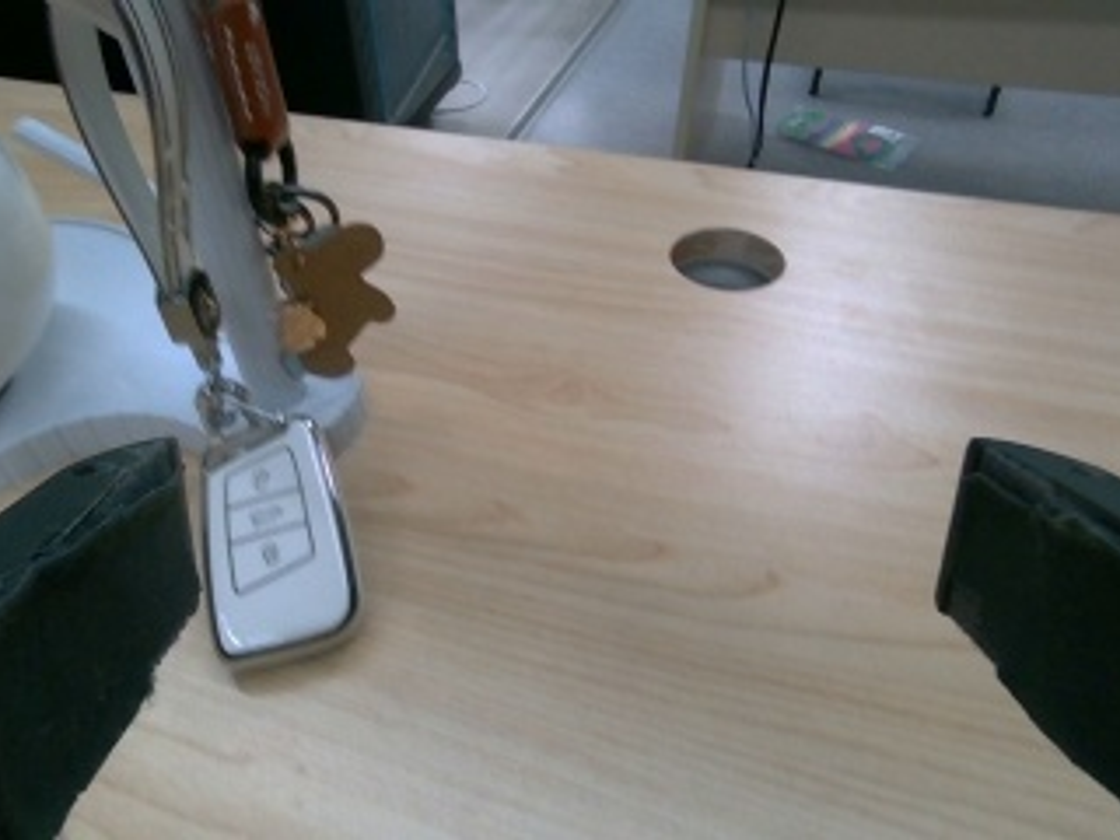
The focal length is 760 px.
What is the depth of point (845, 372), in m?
0.281
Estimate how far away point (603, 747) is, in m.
0.189
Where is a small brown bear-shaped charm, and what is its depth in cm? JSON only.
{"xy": [320, 264], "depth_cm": 23.0}
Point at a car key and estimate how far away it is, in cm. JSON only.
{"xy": [278, 558], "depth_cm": 20.4}
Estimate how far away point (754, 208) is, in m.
0.365
